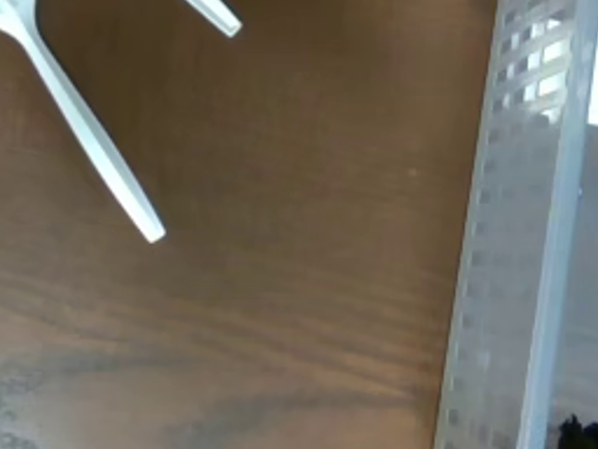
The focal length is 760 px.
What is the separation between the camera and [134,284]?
0.313 m

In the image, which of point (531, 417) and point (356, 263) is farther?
point (356, 263)

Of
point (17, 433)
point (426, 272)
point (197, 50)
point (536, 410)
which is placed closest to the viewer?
point (536, 410)

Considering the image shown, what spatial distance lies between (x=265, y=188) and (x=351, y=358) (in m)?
0.083

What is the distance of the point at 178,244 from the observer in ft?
1.045

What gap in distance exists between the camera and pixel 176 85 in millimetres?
320

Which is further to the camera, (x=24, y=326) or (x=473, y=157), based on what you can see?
(x=473, y=157)

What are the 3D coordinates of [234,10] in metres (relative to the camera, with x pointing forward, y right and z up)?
(0.328, -0.029, 0.094)

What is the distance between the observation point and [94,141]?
30.7 centimetres

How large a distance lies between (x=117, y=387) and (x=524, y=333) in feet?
0.520

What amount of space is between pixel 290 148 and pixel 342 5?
2.72 inches

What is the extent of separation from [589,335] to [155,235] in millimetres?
204

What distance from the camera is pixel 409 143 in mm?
348

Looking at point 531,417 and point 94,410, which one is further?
point 94,410

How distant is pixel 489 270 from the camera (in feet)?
1.042

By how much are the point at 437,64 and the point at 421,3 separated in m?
0.029

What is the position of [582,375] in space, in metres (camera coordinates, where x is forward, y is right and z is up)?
(0.366, 0.126, -0.068)

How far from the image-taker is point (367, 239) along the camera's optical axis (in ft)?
1.120

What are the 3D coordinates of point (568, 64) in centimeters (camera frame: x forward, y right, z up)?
(27.7, 9.3, 5.6)

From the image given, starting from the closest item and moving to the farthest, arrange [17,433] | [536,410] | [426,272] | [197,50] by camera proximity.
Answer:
[536,410] → [17,433] → [197,50] → [426,272]

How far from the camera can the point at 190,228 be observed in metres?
0.320

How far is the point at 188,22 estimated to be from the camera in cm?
32.2

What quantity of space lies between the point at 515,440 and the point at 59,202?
7.61 inches
